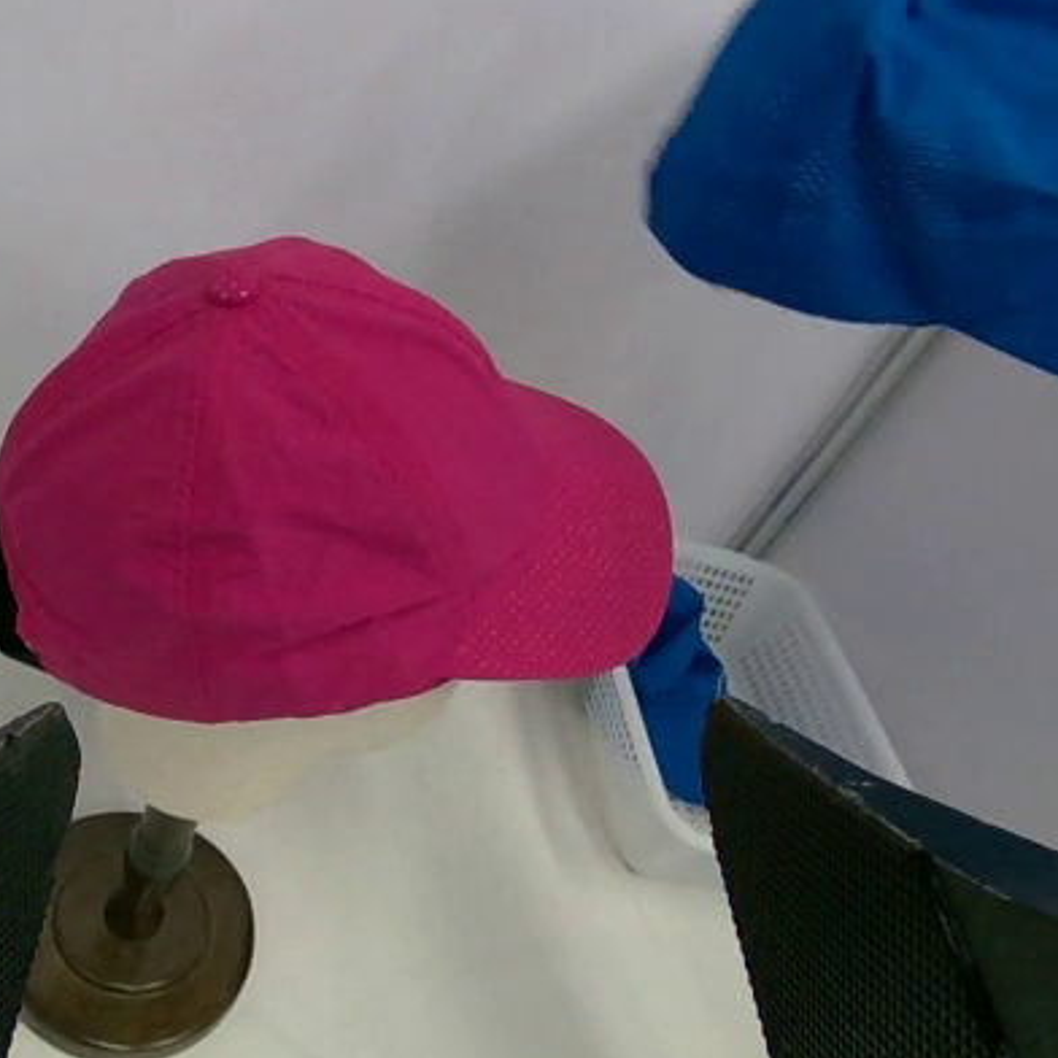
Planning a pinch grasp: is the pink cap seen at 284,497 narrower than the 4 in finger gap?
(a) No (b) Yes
(a) No
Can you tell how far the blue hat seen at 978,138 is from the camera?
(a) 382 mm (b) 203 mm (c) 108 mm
(a) 382 mm
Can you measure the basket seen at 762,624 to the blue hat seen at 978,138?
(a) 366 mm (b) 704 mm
(b) 704 mm
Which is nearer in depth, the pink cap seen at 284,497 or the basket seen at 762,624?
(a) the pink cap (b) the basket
(a) the pink cap
